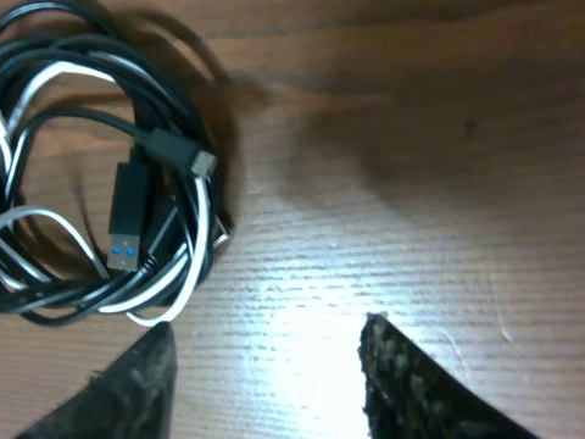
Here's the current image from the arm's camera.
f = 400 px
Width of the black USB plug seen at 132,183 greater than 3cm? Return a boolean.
False
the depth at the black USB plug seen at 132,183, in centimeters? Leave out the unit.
14.3
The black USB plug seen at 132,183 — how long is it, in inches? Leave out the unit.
1.7
